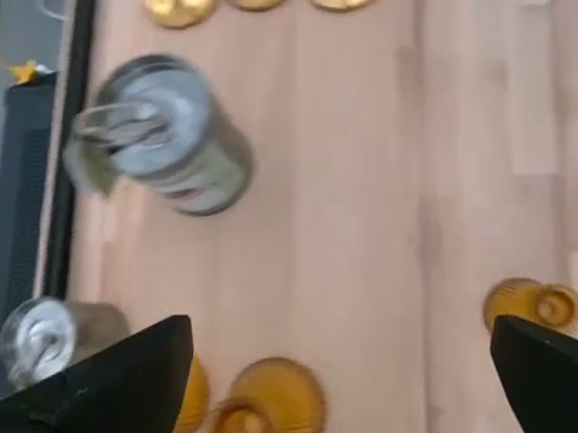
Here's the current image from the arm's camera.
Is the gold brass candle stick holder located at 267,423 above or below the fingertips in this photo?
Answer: Below.
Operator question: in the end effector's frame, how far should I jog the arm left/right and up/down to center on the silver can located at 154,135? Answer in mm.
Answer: 98 millimetres left / 33 millimetres up.
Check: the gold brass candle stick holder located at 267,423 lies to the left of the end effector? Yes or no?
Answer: Yes.
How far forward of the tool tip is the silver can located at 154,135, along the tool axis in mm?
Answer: About 176 millimetres.
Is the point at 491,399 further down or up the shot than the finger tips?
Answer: Down.
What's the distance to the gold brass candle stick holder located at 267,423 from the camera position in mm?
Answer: About 255 millimetres.
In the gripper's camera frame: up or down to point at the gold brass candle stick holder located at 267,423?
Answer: Down.
